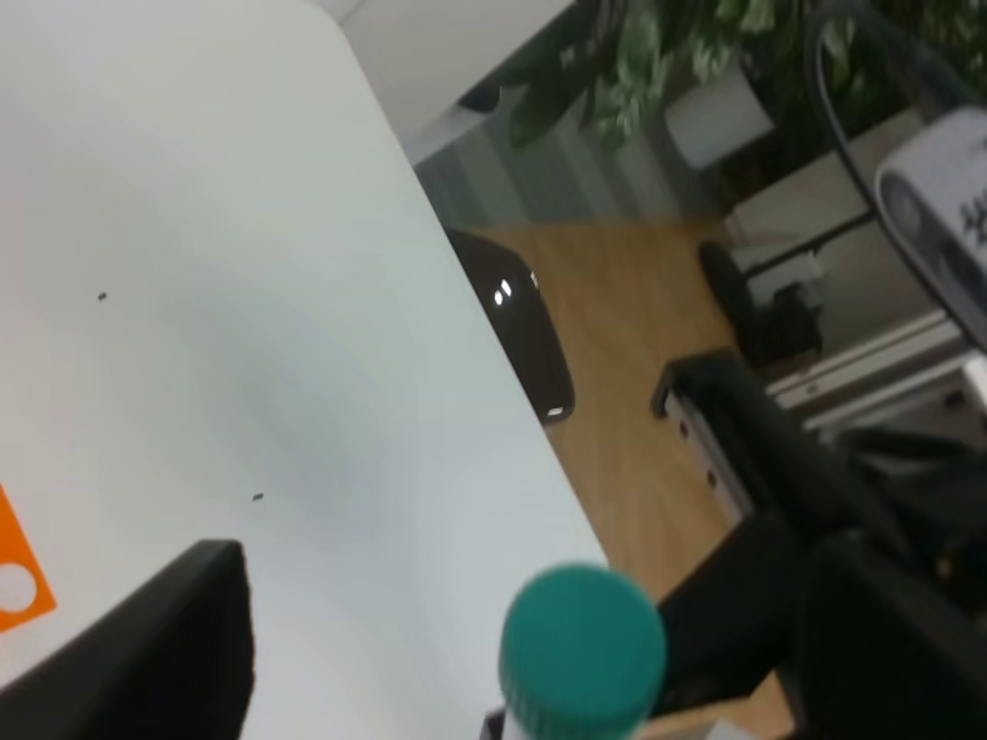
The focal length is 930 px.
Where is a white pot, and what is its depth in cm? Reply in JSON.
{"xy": [717, 116], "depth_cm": 366.0}
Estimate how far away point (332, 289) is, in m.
0.505
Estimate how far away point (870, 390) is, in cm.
336.8
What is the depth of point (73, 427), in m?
0.364
